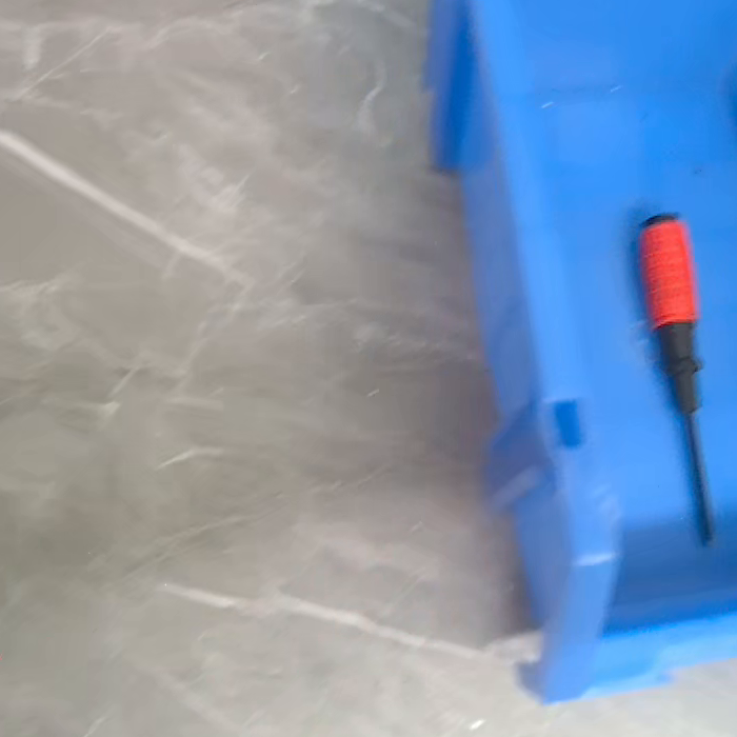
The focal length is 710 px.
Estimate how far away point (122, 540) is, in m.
0.261
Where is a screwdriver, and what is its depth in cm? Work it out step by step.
Position in the image: (665, 244)
Edge pixels: (658, 214), (708, 545)
Size in pixels = sqrt((708 - 658)^2 + (545 - 214)^2) = 335 px
True size ≈ 12.5 cm
Depth = focal length * true size / size in pixels = 710 * 12.5 / 335 = 26.5 cm
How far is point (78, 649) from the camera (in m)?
0.251
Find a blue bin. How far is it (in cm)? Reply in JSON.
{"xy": [715, 38], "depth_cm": 29.2}
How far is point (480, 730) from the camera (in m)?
0.256
